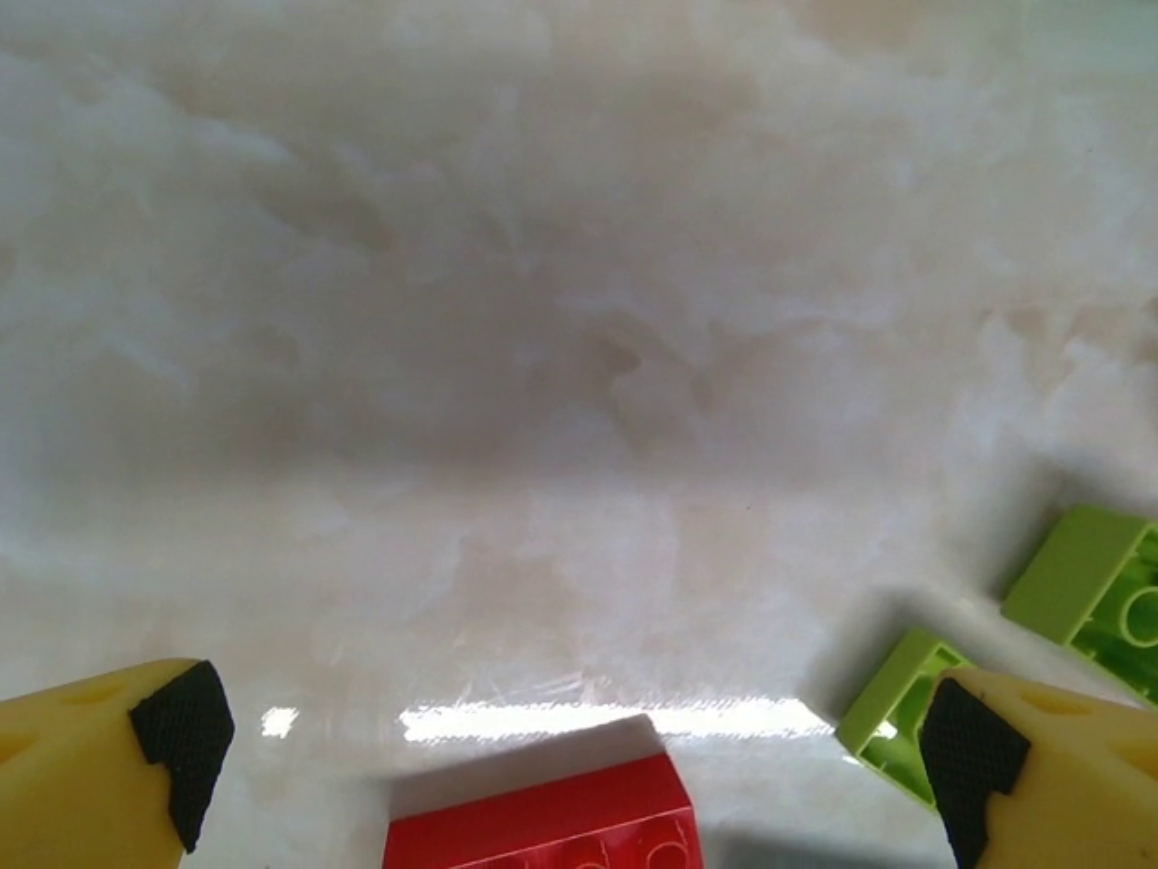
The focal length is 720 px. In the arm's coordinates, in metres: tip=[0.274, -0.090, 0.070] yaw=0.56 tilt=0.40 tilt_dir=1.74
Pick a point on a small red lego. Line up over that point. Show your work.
Small red lego: at (625, 815)
Spot straight below the gripper: (527, 577)
Error right in the picture ≈ 0.019 m
Error up in the picture ≈ -0.047 m
Picture right, in the arm's axes = (cos(yaw), sin(yaw)) = (cos(0.56), sin(0.56)) = (0.847, 0.531)
Picture up, in the arm's axes = (-sin(yaw), cos(yaw)) = (-0.531, 0.847)
Move = error right · picture right + error up · picture up = 0.019 · (0.847, 0.531) + (-0.047) · (-0.531, 0.847) = (0.041, -0.030) m
New position = tip + move = (0.274, -0.090) + (0.041, -0.030) = (0.315, -0.120) m
Length of the move = √(0.041² + (-0.030)²) = 0.051 m
Already lined up (within 0.02 m)? 0.051 ≥ 0.02, so no
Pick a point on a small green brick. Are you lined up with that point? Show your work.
Small green brick: at (878, 732)
Spot straight below the gripper: (527, 577)
Error right in the picture ≈ 0.079 m
Error up in the picture ≈ -0.036 m
Picture right, in the arm's axes = (cos(yaw), sin(yaw)) = (cos(0.56), sin(0.56)) = (0.847, 0.531)
Picture up, in the arm's axes = (-sin(yaw), cos(yaw)) = (-0.531, 0.847)
Move = error right · picture right + error up · picture up = 0.079 · (0.847, 0.531) + (-0.036) · (-0.531, 0.847) = (0.086, 0.011) m
New position = tip + move = (0.274, -0.090) + (0.086, 0.011) = (0.360, -0.079) m
Length of the move = √(0.086² + 0.011²) = 0.087 m
Lined up (within 0.02 m)? 0.087 ≥ 0.02, so no
